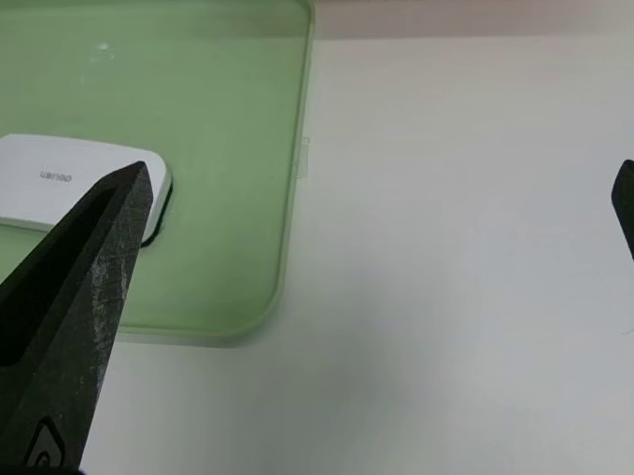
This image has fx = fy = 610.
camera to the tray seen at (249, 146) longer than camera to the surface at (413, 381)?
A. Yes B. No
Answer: A
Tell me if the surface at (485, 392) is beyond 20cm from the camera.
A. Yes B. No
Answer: A
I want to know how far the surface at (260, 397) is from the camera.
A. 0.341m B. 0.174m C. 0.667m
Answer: A
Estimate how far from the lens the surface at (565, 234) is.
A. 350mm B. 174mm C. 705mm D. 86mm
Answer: A
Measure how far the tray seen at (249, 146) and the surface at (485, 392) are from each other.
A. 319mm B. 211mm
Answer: B
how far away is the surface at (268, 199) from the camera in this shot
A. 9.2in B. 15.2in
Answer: B
